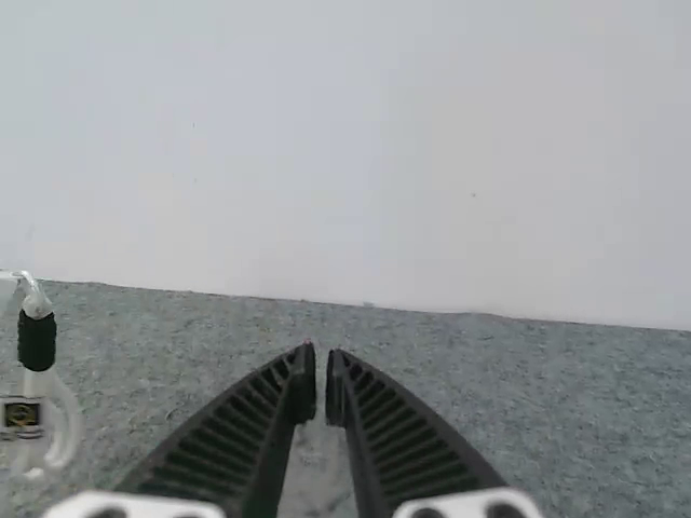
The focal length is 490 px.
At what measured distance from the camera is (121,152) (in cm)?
48.9

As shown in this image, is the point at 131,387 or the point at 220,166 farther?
the point at 220,166

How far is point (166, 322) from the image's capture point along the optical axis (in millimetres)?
462

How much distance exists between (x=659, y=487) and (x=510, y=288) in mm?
209

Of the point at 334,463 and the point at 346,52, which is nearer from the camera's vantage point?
the point at 334,463

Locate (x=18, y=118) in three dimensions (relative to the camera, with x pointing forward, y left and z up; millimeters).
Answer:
(478, 332, 139)

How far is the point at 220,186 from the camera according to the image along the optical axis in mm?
495

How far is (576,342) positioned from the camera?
1.448 ft

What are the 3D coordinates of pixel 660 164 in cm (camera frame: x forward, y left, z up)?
(39.9, -24.9, 7.7)

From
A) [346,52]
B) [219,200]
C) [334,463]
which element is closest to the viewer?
[334,463]

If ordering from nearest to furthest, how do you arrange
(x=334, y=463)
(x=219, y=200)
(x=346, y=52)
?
(x=334, y=463) < (x=346, y=52) < (x=219, y=200)

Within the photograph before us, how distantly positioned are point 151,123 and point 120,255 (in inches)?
6.32

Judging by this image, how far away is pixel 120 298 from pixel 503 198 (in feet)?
1.270

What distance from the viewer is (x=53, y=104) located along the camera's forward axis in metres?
0.470

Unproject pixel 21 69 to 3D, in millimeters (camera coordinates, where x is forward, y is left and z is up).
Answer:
(456, 315, 179)

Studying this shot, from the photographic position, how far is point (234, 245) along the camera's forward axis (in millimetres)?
526

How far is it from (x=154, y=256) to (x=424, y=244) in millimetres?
299

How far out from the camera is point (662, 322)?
18.40 inches

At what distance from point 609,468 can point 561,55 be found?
30.0 centimetres

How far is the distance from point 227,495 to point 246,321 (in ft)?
1.297

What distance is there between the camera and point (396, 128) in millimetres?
427

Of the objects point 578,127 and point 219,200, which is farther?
point 219,200

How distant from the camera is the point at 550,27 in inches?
14.41
